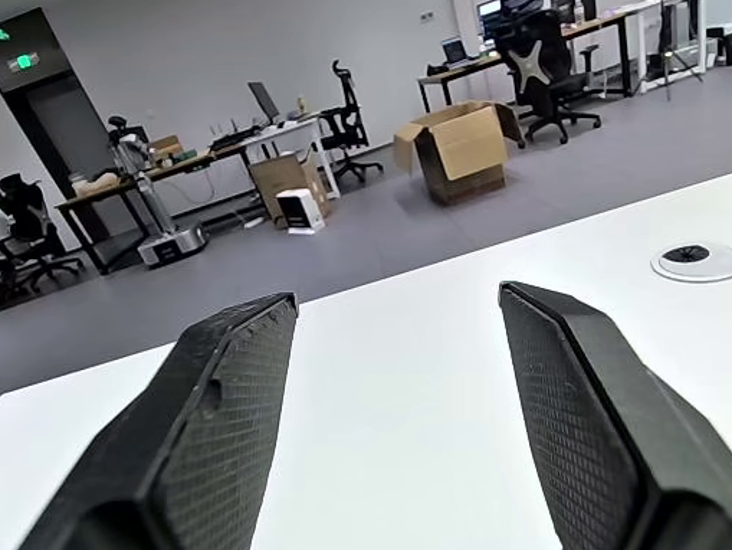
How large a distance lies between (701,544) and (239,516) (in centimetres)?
6.1

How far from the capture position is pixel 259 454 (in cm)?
7.7

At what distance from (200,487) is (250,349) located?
0.076ft

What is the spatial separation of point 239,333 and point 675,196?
21.12 inches

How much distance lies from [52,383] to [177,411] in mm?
600

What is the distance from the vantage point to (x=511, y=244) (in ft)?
1.578

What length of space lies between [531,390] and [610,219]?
0.450 metres

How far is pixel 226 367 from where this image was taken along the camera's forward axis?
2.62 inches

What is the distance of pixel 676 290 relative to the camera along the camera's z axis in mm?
328

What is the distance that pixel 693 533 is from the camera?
4.6 centimetres

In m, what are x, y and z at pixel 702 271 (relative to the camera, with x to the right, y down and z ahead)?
(0.261, -0.003, 0.338)

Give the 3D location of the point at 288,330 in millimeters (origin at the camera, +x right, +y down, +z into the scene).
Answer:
(-18, 13, 98)

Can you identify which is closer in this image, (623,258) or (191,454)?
(191,454)

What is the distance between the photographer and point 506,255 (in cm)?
45.8

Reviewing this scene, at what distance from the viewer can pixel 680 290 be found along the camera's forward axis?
326 millimetres

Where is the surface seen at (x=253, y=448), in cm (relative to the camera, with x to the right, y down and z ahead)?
(-1.9, 3.0, 7.5)

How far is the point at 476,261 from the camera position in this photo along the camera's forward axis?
0.465m

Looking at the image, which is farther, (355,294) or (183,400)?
(355,294)

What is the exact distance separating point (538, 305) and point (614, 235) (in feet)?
1.358

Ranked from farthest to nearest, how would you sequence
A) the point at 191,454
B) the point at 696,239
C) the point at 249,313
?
the point at 696,239, the point at 249,313, the point at 191,454

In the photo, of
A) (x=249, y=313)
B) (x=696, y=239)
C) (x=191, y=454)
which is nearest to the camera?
(x=191, y=454)

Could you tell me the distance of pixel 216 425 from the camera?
0.207 feet

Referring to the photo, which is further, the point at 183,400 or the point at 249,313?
the point at 249,313
